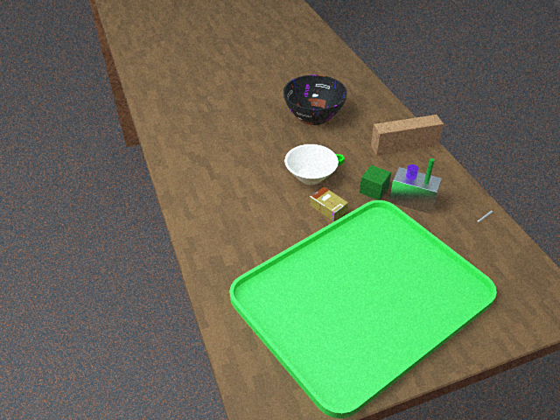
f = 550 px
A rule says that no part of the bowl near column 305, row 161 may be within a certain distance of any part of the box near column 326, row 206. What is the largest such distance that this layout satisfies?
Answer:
14 millimeters
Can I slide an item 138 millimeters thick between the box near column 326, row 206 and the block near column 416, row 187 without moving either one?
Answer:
No
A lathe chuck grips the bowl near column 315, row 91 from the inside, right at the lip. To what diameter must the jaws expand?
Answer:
118 millimeters
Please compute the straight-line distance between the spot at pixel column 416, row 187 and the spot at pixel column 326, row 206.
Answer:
146 millimeters
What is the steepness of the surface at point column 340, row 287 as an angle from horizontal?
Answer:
0 degrees
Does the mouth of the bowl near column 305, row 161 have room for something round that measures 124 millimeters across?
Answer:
No
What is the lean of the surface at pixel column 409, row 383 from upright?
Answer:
90 degrees
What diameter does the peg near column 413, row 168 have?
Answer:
18 millimeters
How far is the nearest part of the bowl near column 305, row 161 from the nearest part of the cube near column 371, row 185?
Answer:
46 millimeters
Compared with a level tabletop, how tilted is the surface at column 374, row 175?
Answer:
1 degree
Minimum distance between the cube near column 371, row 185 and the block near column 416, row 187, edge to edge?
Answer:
10 millimeters
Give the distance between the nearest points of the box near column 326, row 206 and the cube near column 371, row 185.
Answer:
49 millimeters
